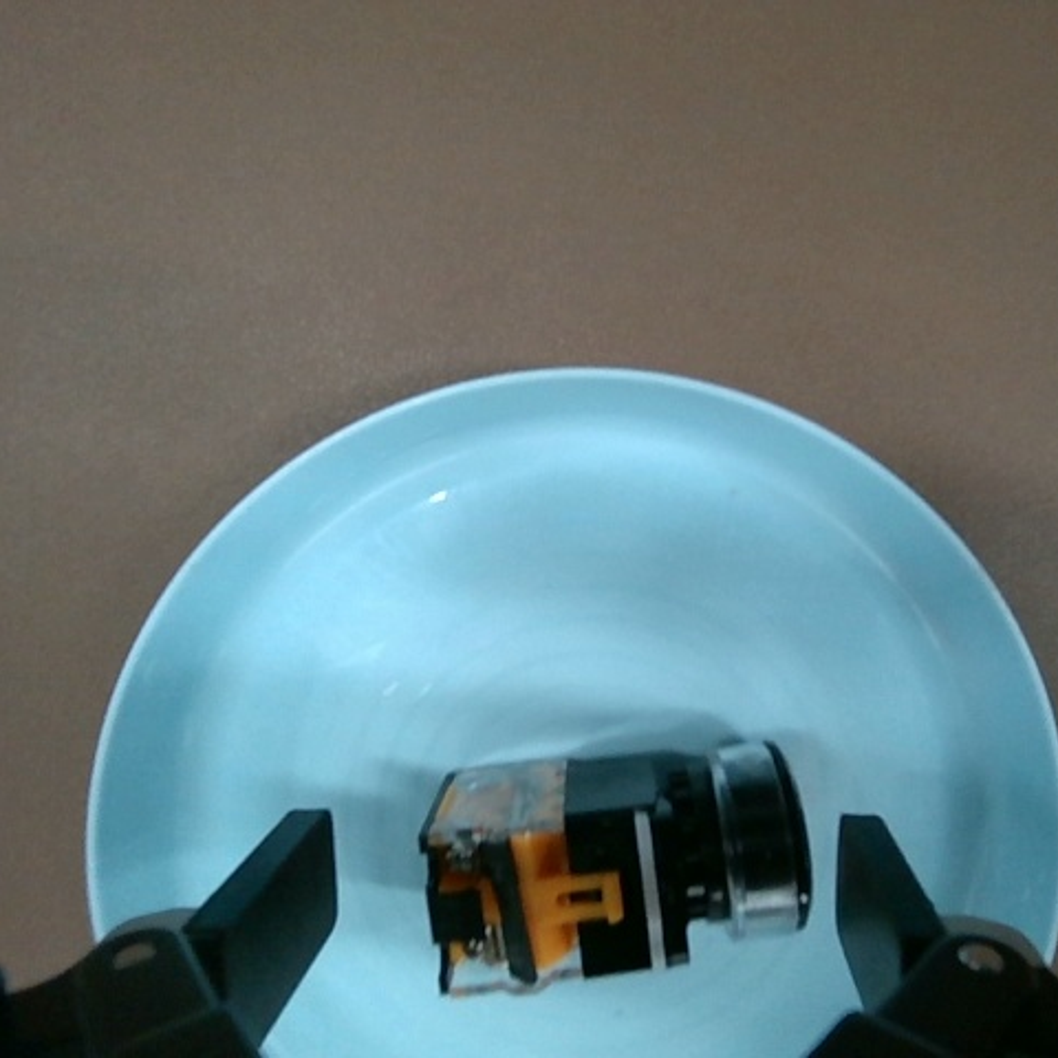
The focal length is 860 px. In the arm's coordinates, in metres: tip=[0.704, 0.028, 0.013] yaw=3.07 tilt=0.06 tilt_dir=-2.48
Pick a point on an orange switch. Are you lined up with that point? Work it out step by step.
Orange switch: pixel (609, 882)
Going straight down, the gripper lands at: (585, 861)
Error right in the image ≈ 0.005 m
Error up in the image ≈ 0.004 m
Image right, in the arm's axes = (cos(yaw), sin(yaw)) = (cos(3.07), sin(3.07)) = (-0.997, 0.072)
Image up, in the arm's axes = (-sin(yaw), cos(yaw)) = (-0.072, -0.997)
Move = error right × image right + error up × image up = 0.005 × (-0.997, 0.072) + 0.004 × (-0.072, -0.997) = (-0.005, -0.004) m
Goal = tip + move = (0.704, 0.028) + (-0.005, -0.004) = (0.699, 0.024) m
Distance to move = √((-0.005)² + (-0.004)²) = 0.006 m
Lined up (within 0.02 m)? 0.006 < 0.02, so yes
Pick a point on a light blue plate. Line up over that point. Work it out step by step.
Light blue plate: pixel (567, 530)
Going straight down, the gripper lands at: (585, 861)
Error right in the image ≈ -0.003 m
Error up in the image ≈ 0.064 m
Image right, in the arm's axes = (cos(yaw), sin(yaw)) = (cos(3.07), sin(3.07)) = (-0.997, 0.072)
Image up, in the arm's axes = (-sin(yaw), cos(yaw)) = (-0.072, -0.997)
Move = error right × image right + error up × image up = -0.003 × (-0.997, 0.072) + 0.064 × (-0.072, -0.997) = (-0.002, -0.064) m
Goal = tip + move = (0.704, 0.028) + (-0.002, -0.064) = (0.702, -0.036) m
Distance to move = √((-0.002)² + (-0.064)²) = 0.064 m
Lined up already (within 0.02 m)? 0.064 ≥ 0.02, so no
